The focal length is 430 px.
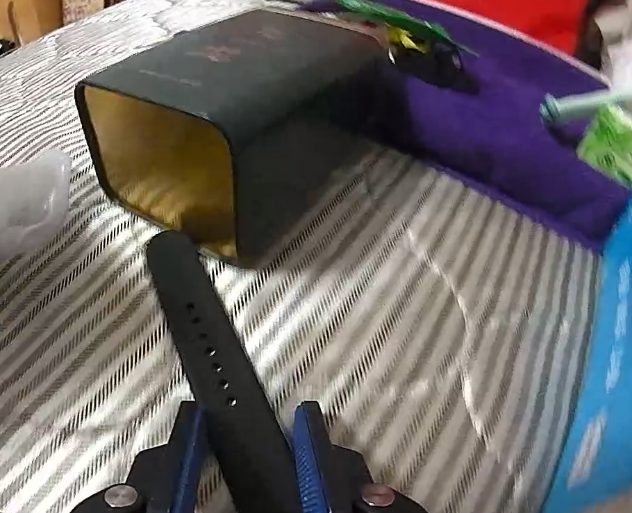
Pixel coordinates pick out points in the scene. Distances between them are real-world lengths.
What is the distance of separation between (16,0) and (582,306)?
1.094 metres

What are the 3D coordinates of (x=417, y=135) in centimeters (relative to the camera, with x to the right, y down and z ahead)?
(5.2, -6.2, 20.8)

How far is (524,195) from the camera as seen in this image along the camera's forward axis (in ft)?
0.647

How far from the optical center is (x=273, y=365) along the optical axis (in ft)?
0.438

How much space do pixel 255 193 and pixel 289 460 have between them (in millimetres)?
84

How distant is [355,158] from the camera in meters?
0.214

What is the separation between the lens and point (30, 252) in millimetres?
154

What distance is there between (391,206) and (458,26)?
249 millimetres

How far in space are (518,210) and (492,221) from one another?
2.2 centimetres

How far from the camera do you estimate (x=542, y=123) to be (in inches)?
10.62

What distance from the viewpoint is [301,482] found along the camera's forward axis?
9.3 centimetres

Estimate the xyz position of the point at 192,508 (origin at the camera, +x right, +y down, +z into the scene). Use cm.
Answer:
(-2.5, 5.3, 7.5)

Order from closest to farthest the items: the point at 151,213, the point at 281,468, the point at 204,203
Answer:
the point at 281,468 → the point at 204,203 → the point at 151,213

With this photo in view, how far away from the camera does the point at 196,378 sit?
12.4 centimetres

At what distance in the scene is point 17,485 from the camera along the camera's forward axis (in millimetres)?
93

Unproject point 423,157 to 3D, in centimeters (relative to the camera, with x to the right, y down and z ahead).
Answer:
(5.8, -5.3, 21.9)

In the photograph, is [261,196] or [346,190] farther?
[346,190]

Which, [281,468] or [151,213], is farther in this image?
[151,213]

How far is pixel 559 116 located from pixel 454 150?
8.3cm

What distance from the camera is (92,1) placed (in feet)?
2.199

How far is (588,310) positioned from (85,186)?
24.3 centimetres

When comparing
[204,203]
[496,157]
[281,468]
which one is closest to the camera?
[281,468]
